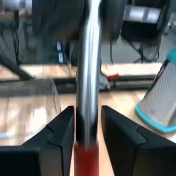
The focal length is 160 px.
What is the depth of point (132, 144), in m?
0.06
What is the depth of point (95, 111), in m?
0.10
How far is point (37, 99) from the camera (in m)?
0.50
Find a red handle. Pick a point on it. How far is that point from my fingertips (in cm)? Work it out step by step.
Where the fingertips would meet: at (91, 114), depth ≈ 10.9 cm
Red handle: at (86, 156), depth ≈ 9.7 cm
Forward = object depth − fingertip depth = 9.7 − 10.9 = -1.2 cm
Right of the fingertips ≈ -0.4 cm
Down from the fingertips ≈ 2.4 cm
Straight-line distance = √(forward² + right² + down²) = √((-1.2)² + (-0.4)² + 2.4²) = 2.7 cm
